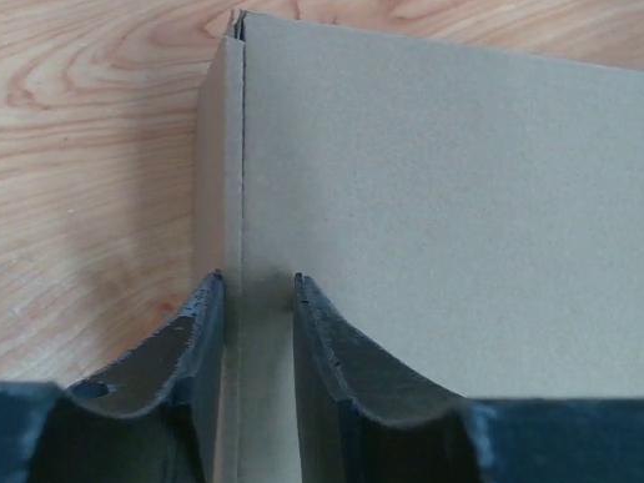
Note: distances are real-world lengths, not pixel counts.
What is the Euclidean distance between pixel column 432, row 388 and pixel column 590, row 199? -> Roughly 14 cm.
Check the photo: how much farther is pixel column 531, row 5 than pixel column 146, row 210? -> Roughly 7 cm.
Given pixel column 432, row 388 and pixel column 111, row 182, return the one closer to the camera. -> Pixel column 432, row 388.
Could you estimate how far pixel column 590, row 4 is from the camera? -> Roughly 28 cm.
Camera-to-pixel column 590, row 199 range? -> Roughly 19 cm.
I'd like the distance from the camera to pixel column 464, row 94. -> Roughly 18 cm.
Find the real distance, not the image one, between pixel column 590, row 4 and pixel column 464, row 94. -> Roughly 15 cm.
